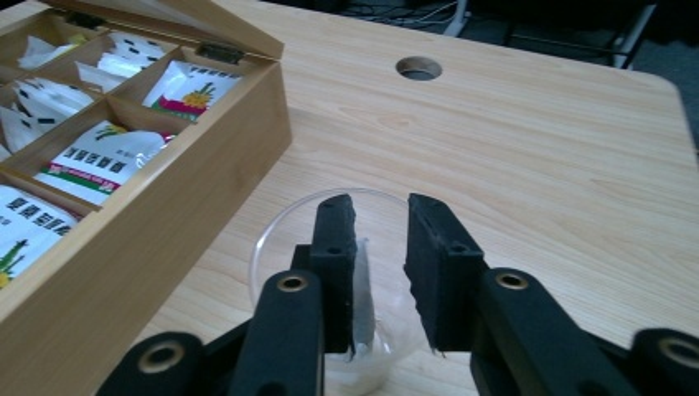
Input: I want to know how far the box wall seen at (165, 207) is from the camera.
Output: Maybe 7.5 in.
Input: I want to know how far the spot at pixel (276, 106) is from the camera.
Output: Maybe 10.4 in.
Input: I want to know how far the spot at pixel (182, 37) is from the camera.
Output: Maybe 10.6 in.
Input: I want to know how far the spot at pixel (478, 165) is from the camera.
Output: Maybe 11.4 in.
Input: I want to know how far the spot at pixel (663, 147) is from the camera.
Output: Maybe 12.0 in.
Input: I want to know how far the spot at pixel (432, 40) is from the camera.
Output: Maybe 16.7 in.
